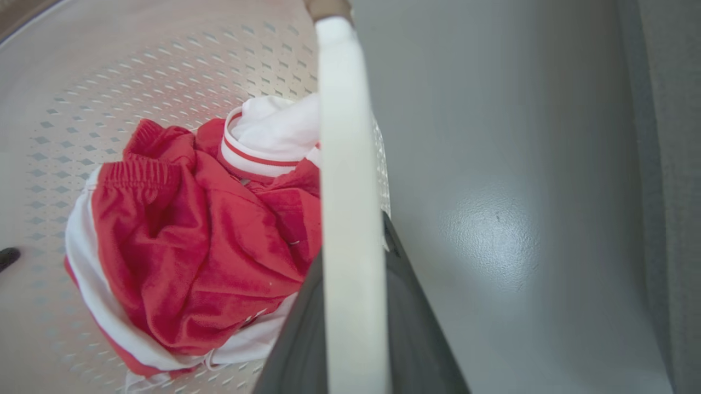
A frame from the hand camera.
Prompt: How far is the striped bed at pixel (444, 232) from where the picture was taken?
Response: I don't see the striped bed anywhere in the frame.

